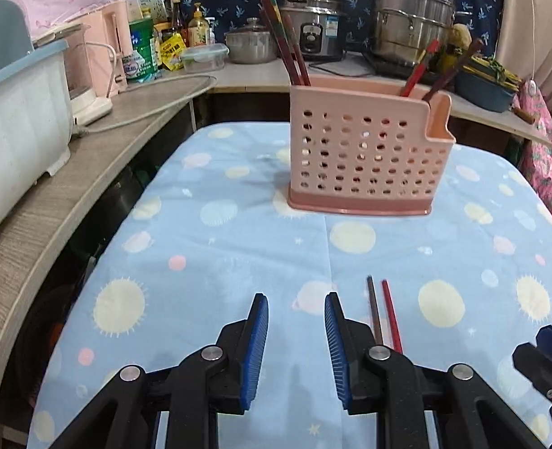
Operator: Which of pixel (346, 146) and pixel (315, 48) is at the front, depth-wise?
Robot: Of pixel (346, 146) and pixel (315, 48), the lower depth value goes to pixel (346, 146).
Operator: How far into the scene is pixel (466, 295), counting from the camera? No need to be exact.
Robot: From the look of it, pixel (466, 295) is 226 mm from the camera.
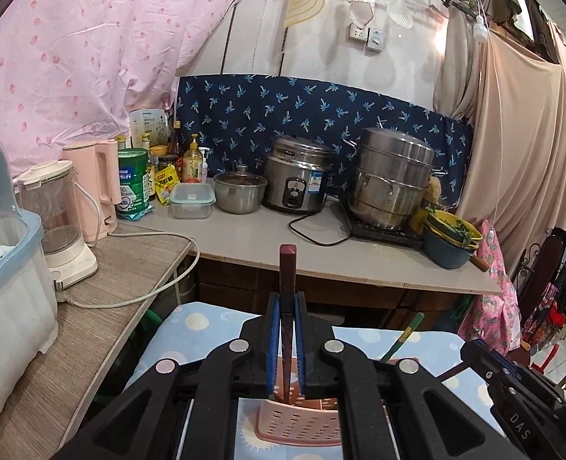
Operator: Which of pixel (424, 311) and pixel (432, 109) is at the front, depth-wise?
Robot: Of pixel (424, 311) and pixel (432, 109), the lower depth value goes to pixel (424, 311).
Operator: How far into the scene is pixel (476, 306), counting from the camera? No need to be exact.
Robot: From the look of it, pixel (476, 306) is 698 mm from the camera.
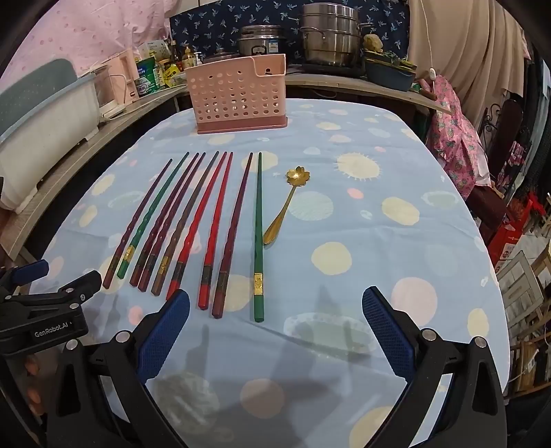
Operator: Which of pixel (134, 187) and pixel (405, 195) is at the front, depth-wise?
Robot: Of pixel (134, 187) and pixel (405, 195), the lower depth value goes to pixel (405, 195).
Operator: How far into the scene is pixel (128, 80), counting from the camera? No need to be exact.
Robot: From the look of it, pixel (128, 80) is 517 mm from the camera.
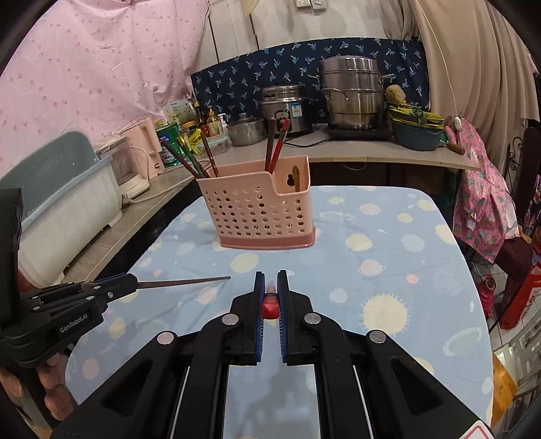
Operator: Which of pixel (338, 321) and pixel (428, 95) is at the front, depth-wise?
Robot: Of pixel (338, 321) and pixel (428, 95), the lower depth value goes to pixel (338, 321).
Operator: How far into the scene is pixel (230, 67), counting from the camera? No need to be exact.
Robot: From the look of it, pixel (230, 67) is 974 mm from the camera.
